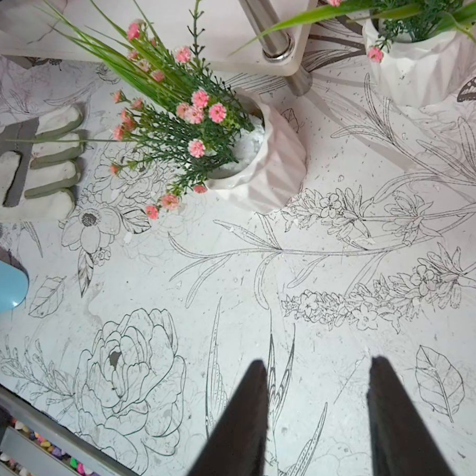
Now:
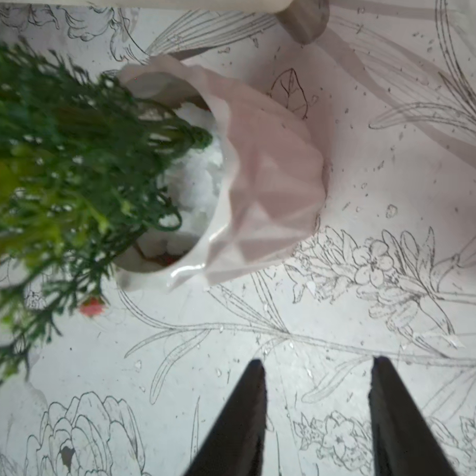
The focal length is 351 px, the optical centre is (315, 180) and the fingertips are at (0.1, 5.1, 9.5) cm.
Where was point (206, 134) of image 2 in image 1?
[252, 125]
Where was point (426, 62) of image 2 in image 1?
[359, 106]
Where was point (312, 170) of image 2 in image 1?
[301, 154]
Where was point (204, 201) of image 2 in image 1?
[249, 155]
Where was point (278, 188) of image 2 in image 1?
[286, 152]
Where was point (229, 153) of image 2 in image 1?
[267, 127]
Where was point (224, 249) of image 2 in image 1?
[261, 170]
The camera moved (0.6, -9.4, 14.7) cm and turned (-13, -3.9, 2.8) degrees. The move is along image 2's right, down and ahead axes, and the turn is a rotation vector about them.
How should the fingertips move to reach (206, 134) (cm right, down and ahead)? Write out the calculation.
In image 1: (252, 125)
Lens distortion: small
With the camera's turn undone = (252, 125) rotated by (13, 3.9, -2.8) degrees = (269, 43)
Parallax in y = 43 - 134 = -91 px
Pixels from centre = 43 - 180 = -137 px
Depth = (focal length * move down - pixels from centre * move ahead) / parallax = (351 * (-9.4) - (-137) * 14.7) / (-91) = (-3299.4 - (-2013.9)) / (-91) = -1285.5 / (-91) = 14.1 cm
Right of the camera = (x - centre x) * depth / focal length = (206 - 315) * 14.1 / 351 = -4.4 cm
Down from the camera = (y - centre y) * depth / focal length = (134 - 180) * 14.1 / 351 = -1.8 cm
From the fingertips = (right, down, depth) - fingertips = (-4.4, -1.8, 14.1) - (0.1, 5.1, 9.5) = (-4.5, -6.9, 4.6) cm
Between the fingers? no
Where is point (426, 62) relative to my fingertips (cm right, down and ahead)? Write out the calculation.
In image 1: (359, 106)
Lens distortion: small
With the camera's turn undone = (359, 106) rotated by (13, 3.9, -2.8) degrees = (382, 13)
Parallax in y = 13 - 62 = -49 px
Pixels from centre = 13 - 180 = -167 px
Depth = (focal length * move down - pixels from centre * move ahead) / parallax = (351 * (-9.4) - (-167) * 14.7) / (-49) = (-3299.4 - (-2454.9)) / (-49) = -844.5 / (-49) = 17.2 cm
Right of the camera ≈ 5.5 cm
Down from the camera ≈ -5.4 cm
From the fingertips = (right, down, depth) - fingertips = (5.5, -5.4, 17.2) - (0.1, 5.1, 9.5) = (5.4, -10.5, 7.7) cm
Between the fingers? no
